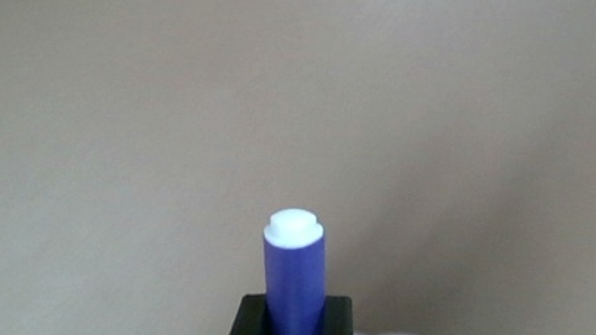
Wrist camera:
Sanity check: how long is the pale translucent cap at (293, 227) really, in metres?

0.014 m

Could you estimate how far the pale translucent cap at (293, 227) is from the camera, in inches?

5.6 in

